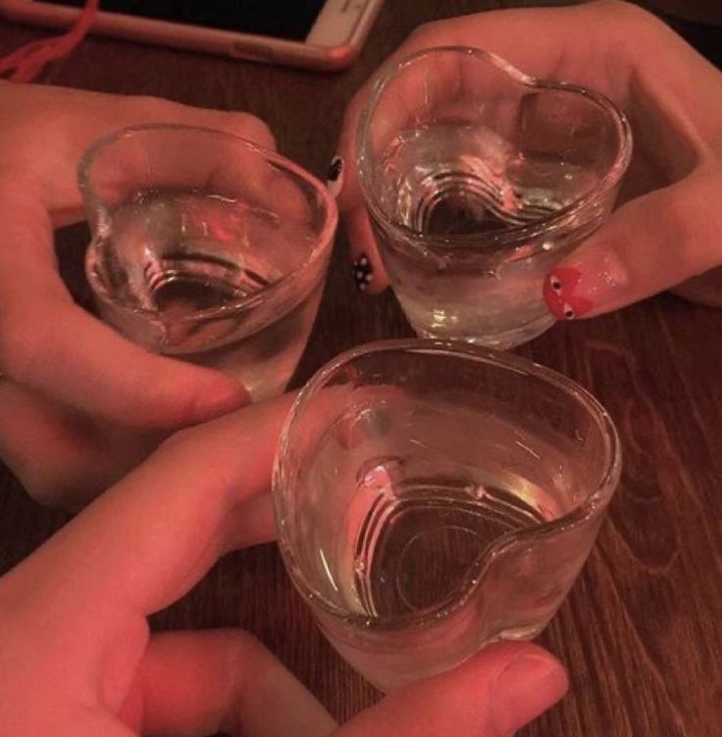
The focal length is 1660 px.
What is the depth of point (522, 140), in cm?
33.7
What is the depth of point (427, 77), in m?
0.333
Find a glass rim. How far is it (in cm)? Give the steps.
Pixel: (504, 539)
Endpoints: (275, 498), (616, 430)
Size in pixels = √((616 - 275)² + (498 - 430)²) = 348 px
True size ≈ 5.7 cm
Distance = focal length × true size / size in pixels = 1660 × 5.7 / 348 = 27.2 cm
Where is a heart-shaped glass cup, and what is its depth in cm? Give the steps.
Pixel: (484, 188)
Endpoints: (472, 342), (495, 56)
Size in pixels = √((495 - 472)² + (342 - 56)²) = 287 px
True size ≈ 5.7 cm
Distance = focal length × true size / size in pixels = 1660 × 5.7 / 287 = 33.0 cm
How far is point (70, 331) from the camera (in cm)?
29.1
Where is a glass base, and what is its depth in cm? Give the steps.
Pixel: (495, 338)
Endpoints: (419, 337), (555, 321)
Size in pixels = √((555 - 419)² + (337 - 321)²) = 137 px
True size ≈ 2.7 cm
Distance = focal length × true size / size in pixels = 1660 × 2.7 / 137 = 32.7 cm
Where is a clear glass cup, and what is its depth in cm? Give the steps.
Pixel: (438, 500)
Endpoints: (314, 608), (576, 385)
Size in pixels = √((576 - 314)² + (608 - 385)²) = 344 px
True size ≈ 5.9 cm
Distance = focal length × true size / size in pixels = 1660 × 5.9 / 344 = 28.5 cm
